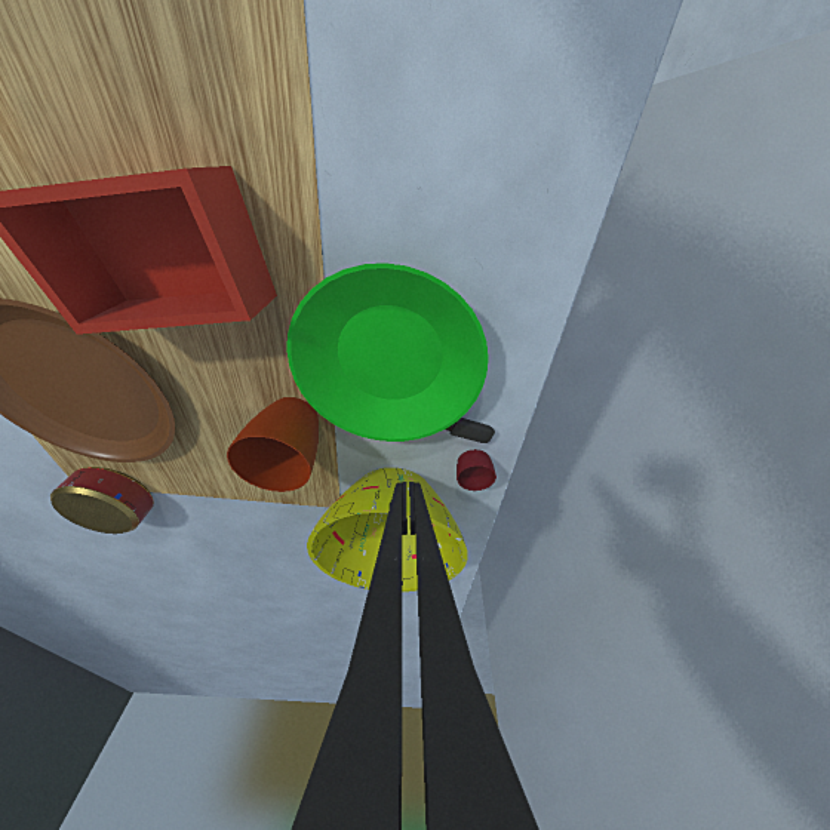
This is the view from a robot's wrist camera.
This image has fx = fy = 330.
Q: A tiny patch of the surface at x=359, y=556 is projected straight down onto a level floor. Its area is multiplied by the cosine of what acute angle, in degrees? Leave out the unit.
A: 68
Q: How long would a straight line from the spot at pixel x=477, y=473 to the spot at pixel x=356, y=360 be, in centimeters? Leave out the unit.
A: 17
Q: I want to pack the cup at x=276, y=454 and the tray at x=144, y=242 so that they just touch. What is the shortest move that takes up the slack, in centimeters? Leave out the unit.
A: 8
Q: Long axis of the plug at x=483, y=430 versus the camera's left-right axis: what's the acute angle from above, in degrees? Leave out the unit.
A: 18
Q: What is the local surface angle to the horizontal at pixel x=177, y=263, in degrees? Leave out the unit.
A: 0
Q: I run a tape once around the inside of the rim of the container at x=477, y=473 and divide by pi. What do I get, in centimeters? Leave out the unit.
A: 4
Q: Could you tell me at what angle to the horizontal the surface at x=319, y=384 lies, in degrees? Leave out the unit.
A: 35
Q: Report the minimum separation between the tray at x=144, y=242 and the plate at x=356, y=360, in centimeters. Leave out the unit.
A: 2
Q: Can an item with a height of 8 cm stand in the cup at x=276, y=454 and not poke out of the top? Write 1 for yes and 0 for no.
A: 0
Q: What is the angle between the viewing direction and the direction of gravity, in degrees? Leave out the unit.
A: 39
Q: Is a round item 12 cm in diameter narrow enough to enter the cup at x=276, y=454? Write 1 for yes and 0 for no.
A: 0
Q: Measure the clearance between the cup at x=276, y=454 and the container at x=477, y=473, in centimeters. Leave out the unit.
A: 13
